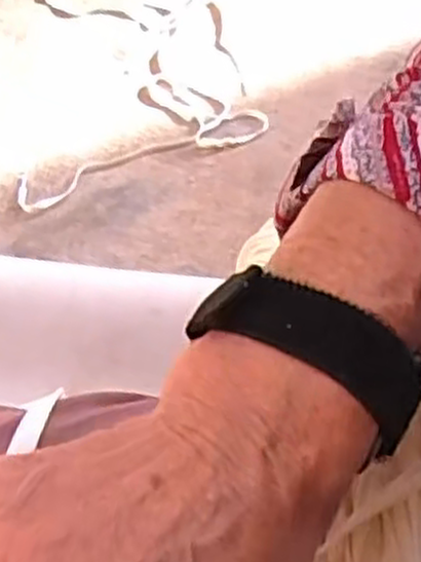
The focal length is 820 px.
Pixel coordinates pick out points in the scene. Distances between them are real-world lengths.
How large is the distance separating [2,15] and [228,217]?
555 millimetres

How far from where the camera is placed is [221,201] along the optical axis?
1.001m

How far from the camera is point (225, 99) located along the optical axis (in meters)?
1.120

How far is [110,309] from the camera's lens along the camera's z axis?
79.6 centimetres

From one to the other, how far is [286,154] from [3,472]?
893 mm

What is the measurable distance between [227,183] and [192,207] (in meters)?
0.064

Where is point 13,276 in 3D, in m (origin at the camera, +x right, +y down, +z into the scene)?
(-0.199, -0.004, 0.824)

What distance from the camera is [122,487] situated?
0.649 feet

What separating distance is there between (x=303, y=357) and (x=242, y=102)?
933 millimetres

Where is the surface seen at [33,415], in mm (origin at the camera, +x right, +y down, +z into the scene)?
(-65, 49, 306)

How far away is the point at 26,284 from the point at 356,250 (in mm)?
629

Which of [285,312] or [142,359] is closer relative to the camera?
[285,312]

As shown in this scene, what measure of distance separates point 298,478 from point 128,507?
0.137 feet

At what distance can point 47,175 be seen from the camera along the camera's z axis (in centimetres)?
99.3

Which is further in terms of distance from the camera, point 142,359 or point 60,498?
point 142,359

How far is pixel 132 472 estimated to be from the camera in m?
0.202

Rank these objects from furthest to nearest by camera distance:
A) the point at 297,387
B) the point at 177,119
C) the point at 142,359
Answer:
1. the point at 177,119
2. the point at 142,359
3. the point at 297,387

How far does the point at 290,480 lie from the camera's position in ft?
0.675

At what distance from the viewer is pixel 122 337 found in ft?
2.569

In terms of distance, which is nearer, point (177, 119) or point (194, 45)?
point (177, 119)

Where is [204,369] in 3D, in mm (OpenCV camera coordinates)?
(-2, 23, 221)

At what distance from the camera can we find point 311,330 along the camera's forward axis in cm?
22.0

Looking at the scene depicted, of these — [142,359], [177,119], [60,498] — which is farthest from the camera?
[177,119]
